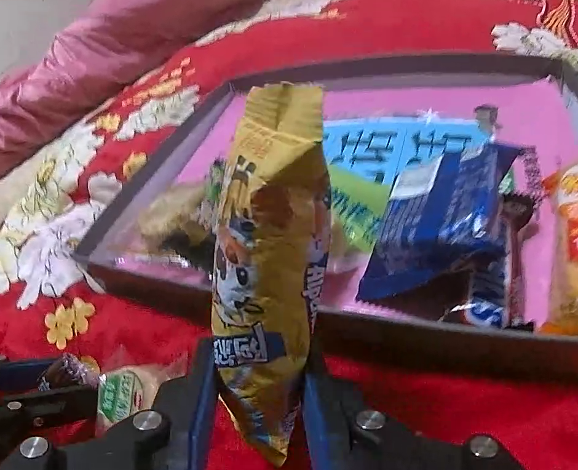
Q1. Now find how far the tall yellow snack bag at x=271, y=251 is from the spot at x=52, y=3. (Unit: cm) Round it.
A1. 300

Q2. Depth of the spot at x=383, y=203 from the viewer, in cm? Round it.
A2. 19

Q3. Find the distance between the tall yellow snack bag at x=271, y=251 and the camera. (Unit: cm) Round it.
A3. 8

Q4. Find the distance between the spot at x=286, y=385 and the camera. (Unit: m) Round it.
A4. 0.10

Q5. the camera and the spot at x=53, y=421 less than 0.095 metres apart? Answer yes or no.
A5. no

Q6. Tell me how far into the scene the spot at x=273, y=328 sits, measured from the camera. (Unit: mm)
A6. 89

